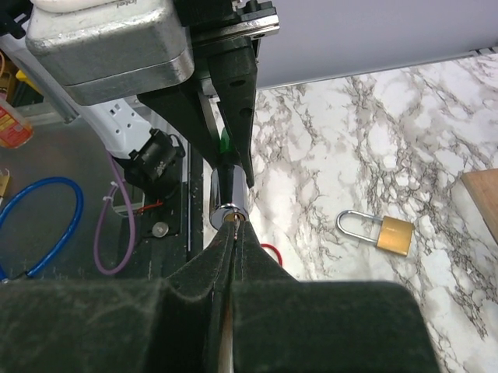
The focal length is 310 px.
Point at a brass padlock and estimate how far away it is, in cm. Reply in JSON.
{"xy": [394, 236], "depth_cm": 47.1}
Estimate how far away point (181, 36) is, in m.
0.089
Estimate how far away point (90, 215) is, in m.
0.581
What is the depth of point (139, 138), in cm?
45.5
